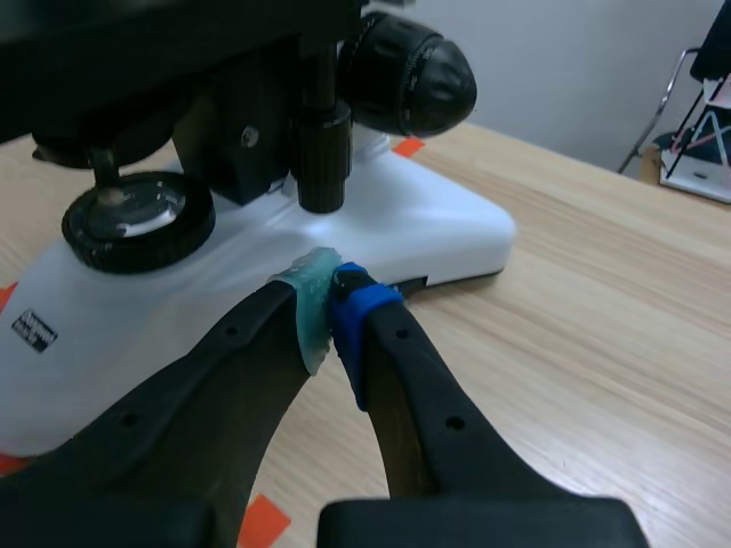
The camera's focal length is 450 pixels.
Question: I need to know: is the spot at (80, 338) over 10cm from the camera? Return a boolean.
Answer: true

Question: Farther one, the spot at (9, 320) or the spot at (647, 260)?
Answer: the spot at (647, 260)

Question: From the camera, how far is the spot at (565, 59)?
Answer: 110.2cm

